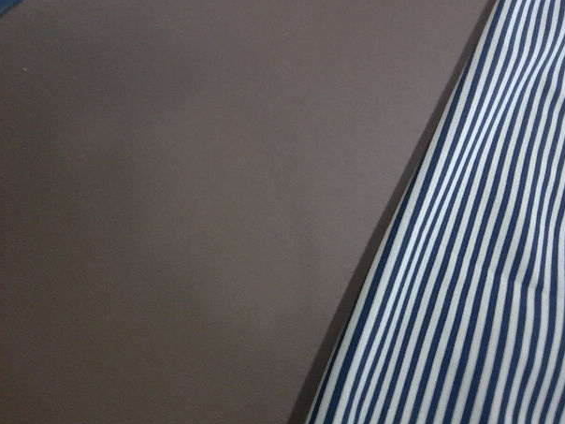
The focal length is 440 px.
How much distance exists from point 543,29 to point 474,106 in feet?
0.249

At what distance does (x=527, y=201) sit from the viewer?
0.701ft

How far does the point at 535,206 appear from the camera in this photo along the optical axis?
0.702ft

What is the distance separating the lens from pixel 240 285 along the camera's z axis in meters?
0.176

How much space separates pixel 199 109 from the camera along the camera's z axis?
194 mm

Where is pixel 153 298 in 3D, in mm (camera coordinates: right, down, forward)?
(-50, 33, 168)

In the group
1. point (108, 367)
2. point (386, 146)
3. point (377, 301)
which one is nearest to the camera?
point (108, 367)

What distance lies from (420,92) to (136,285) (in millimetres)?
163

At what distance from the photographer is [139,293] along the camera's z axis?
16.7 cm

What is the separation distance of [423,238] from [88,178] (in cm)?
14.5

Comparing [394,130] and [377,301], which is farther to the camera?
[394,130]

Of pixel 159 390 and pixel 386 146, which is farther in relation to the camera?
pixel 386 146

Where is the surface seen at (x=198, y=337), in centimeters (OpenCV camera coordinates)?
(-3.2, 4.8, 16.7)

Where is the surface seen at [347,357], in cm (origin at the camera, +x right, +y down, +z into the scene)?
(2.6, 5.9, 17.5)

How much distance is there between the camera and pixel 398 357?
7.01 inches

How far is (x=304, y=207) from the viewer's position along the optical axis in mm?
191

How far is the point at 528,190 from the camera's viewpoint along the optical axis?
21.6cm

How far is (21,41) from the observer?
18.5cm

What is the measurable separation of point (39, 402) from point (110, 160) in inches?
3.67

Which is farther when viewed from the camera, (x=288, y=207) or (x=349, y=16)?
(x=349, y=16)

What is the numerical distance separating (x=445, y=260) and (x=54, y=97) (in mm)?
182

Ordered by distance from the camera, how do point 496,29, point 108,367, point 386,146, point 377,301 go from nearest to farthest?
1. point 108,367
2. point 377,301
3. point 386,146
4. point 496,29

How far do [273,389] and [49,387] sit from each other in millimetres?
81
